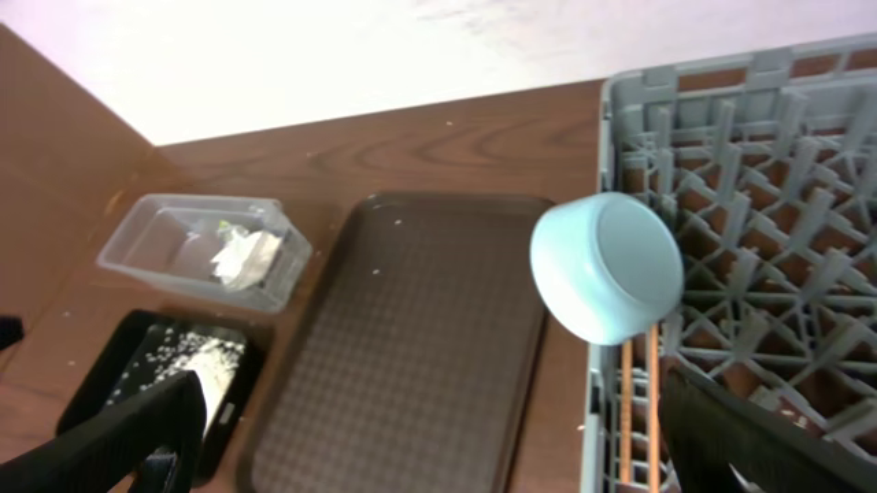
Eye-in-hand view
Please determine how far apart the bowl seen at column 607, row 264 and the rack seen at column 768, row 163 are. My estimate is 0.277 m.
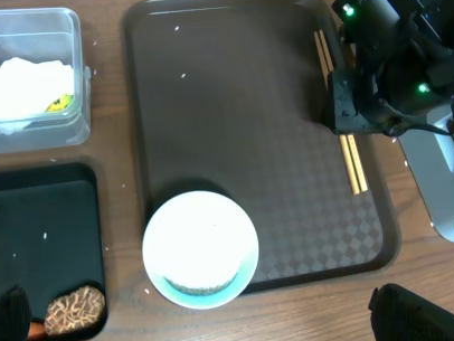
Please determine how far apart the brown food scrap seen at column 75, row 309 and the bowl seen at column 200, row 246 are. My estimate is 0.147 m.
